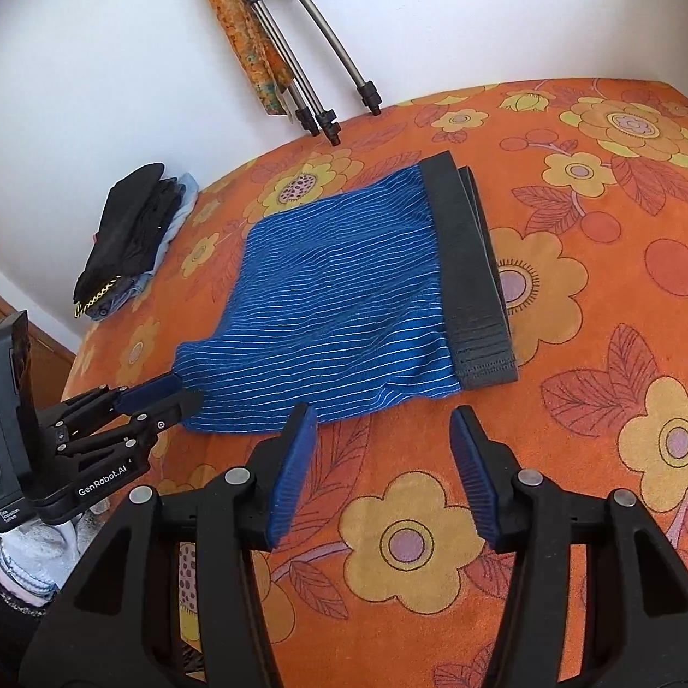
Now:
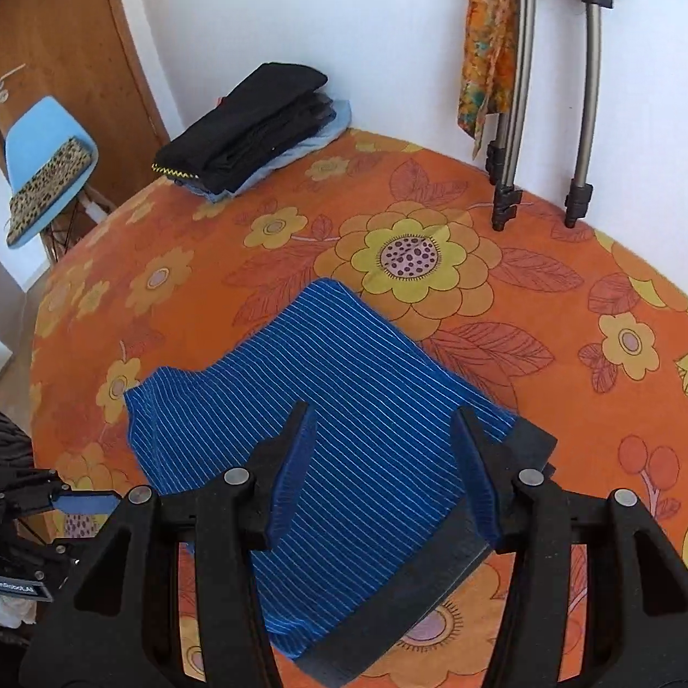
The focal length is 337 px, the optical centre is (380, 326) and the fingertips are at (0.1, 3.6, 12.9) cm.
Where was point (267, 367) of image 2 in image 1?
[257, 280]
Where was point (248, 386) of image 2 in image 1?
[253, 297]
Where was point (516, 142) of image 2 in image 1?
[311, 92]
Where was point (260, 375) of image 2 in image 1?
[256, 287]
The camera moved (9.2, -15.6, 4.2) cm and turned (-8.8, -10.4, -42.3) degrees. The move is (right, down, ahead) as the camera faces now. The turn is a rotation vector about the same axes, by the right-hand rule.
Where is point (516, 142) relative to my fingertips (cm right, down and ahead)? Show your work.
Same point in image 1: (311, 92)
Lens distortion: too large to triangulate
Depth by eye ≈ 23.7 cm
Right of the camera ≈ 11.5 cm
Down from the camera ≈ -15.6 cm
From the fingertips = (right, down, depth) − fingertips = (11.5, -15.6, 23.7) − (0.1, 3.6, 12.9) = (11.4, -19.2, 10.8) cm
Between the fingers? no
